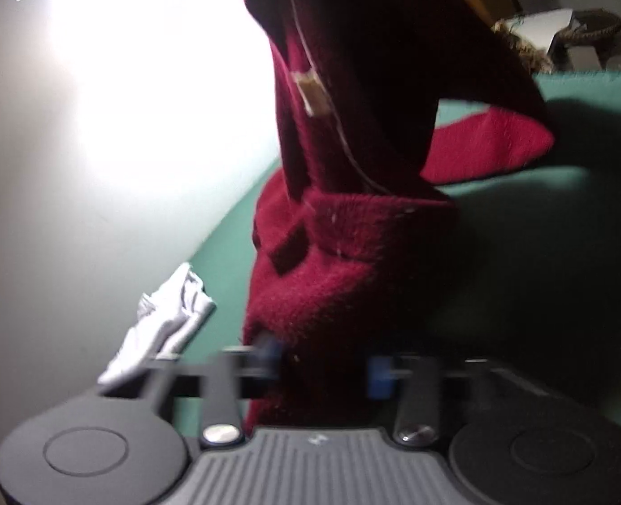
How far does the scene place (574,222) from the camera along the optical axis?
5.47 inches

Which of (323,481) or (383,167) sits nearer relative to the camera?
(323,481)

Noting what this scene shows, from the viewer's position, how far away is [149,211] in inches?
27.11

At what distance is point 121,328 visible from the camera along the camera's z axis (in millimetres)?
702

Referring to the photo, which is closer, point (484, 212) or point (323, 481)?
point (323, 481)

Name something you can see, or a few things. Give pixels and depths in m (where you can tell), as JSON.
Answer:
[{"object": "green mat", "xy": [580, 235], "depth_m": 0.132}, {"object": "maroon fleece garment", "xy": [347, 243]}]

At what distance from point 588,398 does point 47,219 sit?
871 millimetres

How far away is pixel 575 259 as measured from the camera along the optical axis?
0.127 meters

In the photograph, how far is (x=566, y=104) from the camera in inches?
7.69

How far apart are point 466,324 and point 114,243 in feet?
2.409

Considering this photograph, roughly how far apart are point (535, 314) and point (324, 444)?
0.123m

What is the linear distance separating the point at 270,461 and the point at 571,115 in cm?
28.5

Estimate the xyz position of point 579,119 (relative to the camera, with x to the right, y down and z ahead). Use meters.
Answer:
(0.201, -0.101, 0.175)

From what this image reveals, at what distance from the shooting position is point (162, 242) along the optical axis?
2.340ft

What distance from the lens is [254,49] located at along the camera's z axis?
2.303 ft

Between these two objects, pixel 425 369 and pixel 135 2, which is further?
pixel 135 2

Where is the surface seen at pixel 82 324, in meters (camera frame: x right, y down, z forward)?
(-0.552, 0.171, 0.657)

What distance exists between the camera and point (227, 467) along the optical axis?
0.051 m
